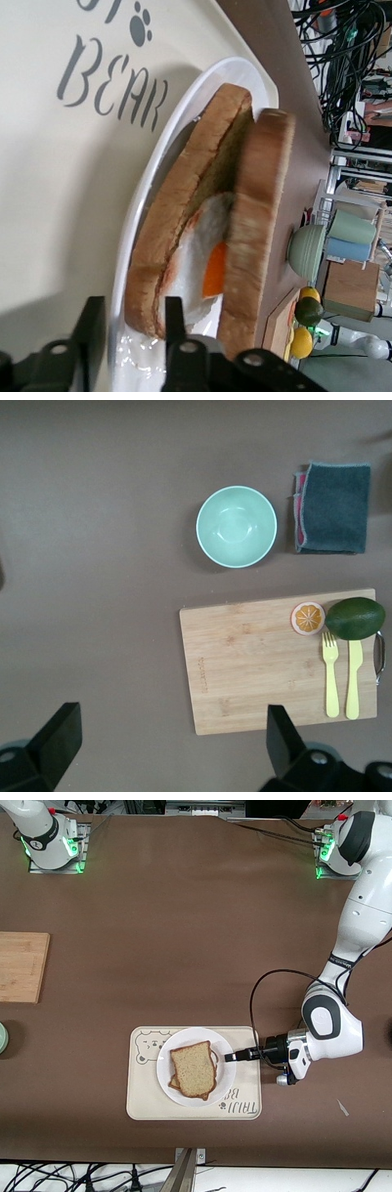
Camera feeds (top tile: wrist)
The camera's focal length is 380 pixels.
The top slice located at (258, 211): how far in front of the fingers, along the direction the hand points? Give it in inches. 0.3 inches
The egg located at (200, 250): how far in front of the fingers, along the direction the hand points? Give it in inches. 1.4 inches
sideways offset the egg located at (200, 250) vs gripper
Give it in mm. 32 millimeters right
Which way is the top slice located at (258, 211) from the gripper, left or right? right
